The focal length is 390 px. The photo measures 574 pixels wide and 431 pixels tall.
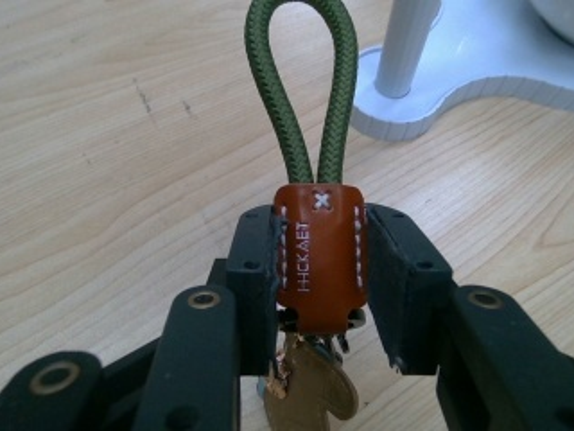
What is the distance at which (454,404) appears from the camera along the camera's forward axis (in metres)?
0.070

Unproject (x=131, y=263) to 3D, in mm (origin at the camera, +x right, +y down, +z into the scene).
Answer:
(-74, 23, 184)

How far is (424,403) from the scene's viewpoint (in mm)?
160

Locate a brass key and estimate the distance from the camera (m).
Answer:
[309,392], 0.099 m

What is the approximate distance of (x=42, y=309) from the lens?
0.174m

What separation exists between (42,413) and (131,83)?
218mm

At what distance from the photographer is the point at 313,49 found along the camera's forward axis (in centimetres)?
24.4

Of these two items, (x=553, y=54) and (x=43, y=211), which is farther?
(x=553, y=54)

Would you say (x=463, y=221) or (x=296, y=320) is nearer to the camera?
(x=296, y=320)

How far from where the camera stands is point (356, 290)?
0.291 feet

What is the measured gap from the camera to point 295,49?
24.4 cm

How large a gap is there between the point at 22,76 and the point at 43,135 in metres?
0.051

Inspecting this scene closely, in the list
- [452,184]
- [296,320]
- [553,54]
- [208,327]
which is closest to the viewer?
[208,327]

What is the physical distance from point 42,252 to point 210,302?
155 millimetres

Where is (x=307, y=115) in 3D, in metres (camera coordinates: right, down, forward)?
(0.012, -0.057, 0.222)

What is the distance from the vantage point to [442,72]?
0.219 metres

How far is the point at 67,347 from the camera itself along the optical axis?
167mm

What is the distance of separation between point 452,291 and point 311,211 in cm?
3.4
